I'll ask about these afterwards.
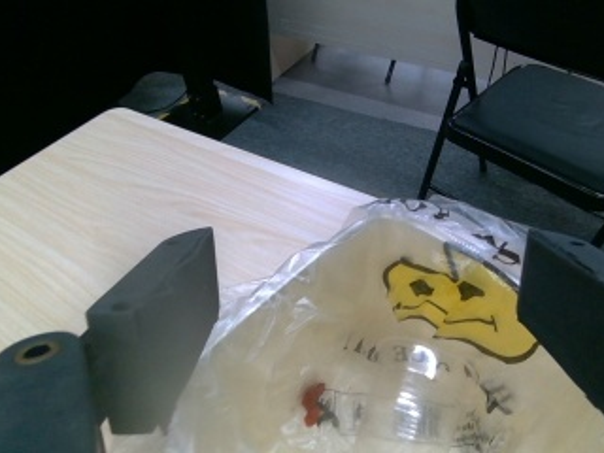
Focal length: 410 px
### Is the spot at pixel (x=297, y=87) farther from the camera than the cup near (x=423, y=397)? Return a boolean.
true

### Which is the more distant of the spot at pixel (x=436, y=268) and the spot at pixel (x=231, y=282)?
the spot at pixel (x=231, y=282)

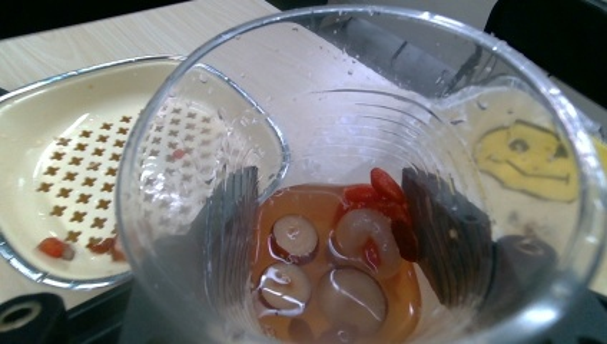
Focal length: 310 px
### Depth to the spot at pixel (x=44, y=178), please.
about 0.176 m

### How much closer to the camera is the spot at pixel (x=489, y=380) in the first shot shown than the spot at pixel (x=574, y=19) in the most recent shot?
0.454 m

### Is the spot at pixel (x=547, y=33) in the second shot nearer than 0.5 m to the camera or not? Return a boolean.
false

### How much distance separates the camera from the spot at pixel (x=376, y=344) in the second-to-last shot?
about 0.299 m

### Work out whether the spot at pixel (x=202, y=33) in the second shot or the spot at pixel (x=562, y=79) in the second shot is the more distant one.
the spot at pixel (x=562, y=79) in the second shot

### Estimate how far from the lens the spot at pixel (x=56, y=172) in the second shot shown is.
about 0.180 m

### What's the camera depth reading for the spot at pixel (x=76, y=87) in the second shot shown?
about 0.194 m

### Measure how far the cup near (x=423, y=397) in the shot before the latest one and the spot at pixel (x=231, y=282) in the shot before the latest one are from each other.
about 0.200 m

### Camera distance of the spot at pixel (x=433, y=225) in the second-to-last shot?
about 0.216 m

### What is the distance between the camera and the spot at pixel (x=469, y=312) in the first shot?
about 0.225 m

